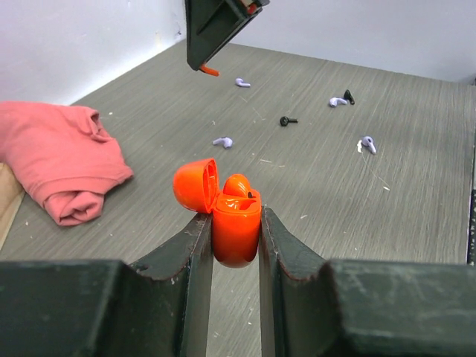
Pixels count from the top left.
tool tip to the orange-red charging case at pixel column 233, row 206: 3 centimeters
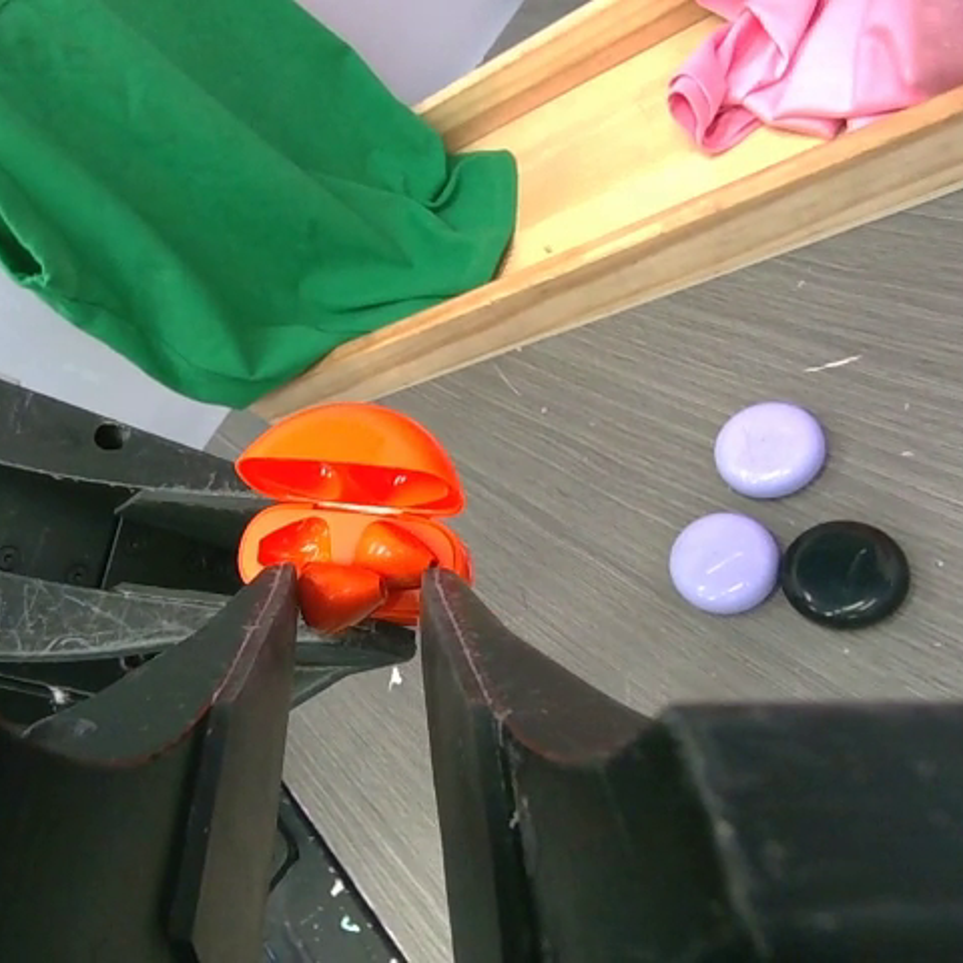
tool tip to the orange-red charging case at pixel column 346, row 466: 2 centimeters
